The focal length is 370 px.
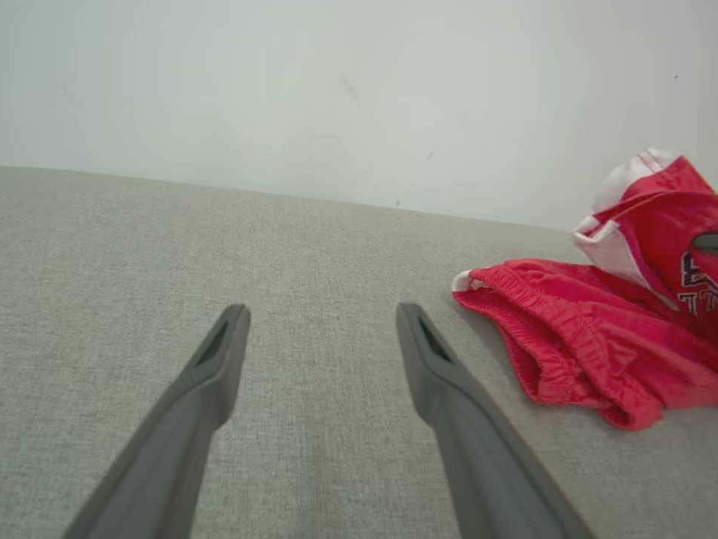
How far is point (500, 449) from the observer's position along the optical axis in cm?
6.5

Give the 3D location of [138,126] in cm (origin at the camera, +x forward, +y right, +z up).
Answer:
(52.5, -34.0, 22.2)

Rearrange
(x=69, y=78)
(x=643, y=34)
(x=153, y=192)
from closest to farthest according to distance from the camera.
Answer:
(x=153, y=192)
(x=69, y=78)
(x=643, y=34)

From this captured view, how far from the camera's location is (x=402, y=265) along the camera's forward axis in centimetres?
28.9

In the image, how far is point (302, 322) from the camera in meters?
0.213

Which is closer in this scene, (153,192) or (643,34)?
(153,192)

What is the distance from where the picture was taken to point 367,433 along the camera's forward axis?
6.66 inches

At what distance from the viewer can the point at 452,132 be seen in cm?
62.8

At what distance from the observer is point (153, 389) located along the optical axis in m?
0.158

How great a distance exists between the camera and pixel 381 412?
0.180 meters

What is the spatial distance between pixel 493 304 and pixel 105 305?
0.226 m

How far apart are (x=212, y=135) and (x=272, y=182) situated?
0.121 meters

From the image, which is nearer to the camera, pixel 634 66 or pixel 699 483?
pixel 699 483

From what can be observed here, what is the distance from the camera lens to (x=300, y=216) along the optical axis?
32.7 centimetres

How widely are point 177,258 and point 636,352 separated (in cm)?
26.9

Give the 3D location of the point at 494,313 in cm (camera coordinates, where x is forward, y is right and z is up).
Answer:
(22.8, 7.8, -2.6)

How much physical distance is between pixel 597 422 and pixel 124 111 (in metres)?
0.650

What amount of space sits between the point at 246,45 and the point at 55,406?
0.515 metres

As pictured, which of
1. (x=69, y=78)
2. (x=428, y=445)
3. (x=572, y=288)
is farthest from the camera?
(x=69, y=78)

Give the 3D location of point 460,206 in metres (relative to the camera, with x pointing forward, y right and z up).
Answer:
(0.717, 0.185, 0.118)

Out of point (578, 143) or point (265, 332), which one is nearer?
point (265, 332)

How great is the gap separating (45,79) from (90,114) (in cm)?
7.2

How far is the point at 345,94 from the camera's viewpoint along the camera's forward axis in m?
0.558
